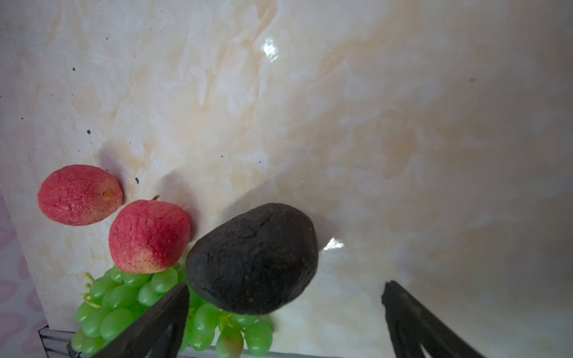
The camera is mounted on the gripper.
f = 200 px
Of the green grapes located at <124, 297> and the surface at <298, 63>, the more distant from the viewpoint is the green grapes located at <124, 297>.
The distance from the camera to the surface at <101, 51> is 0.192 metres.
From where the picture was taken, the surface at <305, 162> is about 0.120 metres away.
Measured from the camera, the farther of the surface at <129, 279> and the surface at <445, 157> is the surface at <129, 279>.
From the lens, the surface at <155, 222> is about 0.140 metres away.
